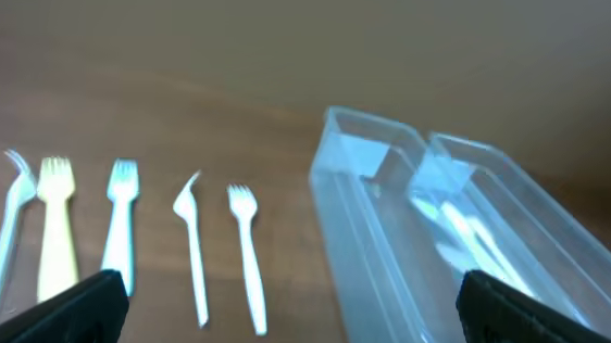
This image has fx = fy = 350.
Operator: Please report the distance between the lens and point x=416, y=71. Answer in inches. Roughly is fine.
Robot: approximately 25 inches
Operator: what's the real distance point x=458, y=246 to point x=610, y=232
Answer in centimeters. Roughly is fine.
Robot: approximately 44 centimeters
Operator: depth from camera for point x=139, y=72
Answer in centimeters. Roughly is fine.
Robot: approximately 56 centimeters
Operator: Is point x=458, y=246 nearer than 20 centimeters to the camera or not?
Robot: no
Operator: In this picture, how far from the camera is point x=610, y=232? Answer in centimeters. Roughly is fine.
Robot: approximately 68 centimeters
